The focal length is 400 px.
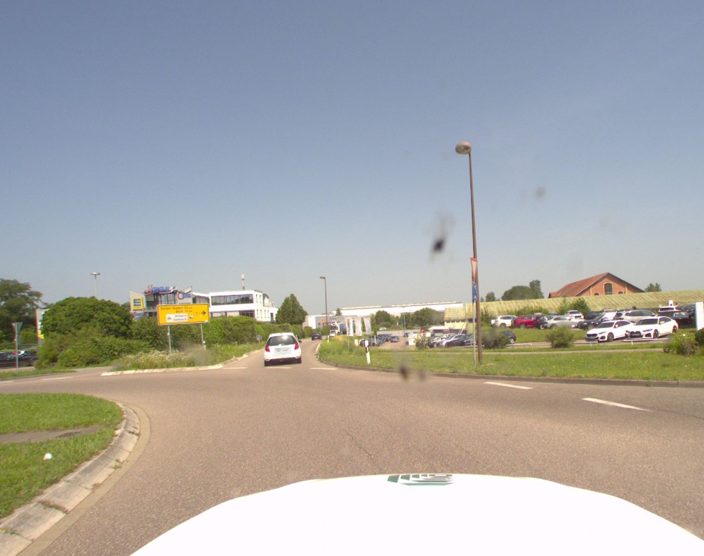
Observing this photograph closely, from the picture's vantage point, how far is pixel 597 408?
6.06m

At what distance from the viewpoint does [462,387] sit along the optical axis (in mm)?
9199

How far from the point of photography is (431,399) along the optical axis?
7.99 metres

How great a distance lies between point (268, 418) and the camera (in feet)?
23.7

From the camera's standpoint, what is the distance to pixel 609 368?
993 centimetres

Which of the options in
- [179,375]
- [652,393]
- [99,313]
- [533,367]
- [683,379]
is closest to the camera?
[652,393]

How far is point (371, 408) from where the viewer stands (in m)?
7.63

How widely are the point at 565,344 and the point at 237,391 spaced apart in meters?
18.3

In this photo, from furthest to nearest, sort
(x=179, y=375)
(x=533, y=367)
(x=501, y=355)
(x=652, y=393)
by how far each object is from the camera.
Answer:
(x=501, y=355) → (x=179, y=375) → (x=533, y=367) → (x=652, y=393)

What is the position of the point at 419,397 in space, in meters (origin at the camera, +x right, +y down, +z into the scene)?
(1.47, 2.53, 8.21)

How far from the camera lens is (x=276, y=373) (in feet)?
52.5

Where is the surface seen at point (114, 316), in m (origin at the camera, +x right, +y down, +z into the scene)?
(-19.27, 3.40, 36.61)

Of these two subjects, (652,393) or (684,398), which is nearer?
(684,398)

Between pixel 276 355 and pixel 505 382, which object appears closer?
pixel 505 382

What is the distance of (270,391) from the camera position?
1104 centimetres

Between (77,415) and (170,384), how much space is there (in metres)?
6.89

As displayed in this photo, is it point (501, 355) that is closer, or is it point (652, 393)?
point (652, 393)

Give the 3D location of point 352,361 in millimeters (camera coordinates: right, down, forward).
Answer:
(96, 3593, 17159)

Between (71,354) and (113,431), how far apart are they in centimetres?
3057

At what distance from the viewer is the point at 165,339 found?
37346mm

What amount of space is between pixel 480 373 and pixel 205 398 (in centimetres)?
732

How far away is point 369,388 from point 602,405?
556 cm

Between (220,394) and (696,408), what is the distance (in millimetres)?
10677
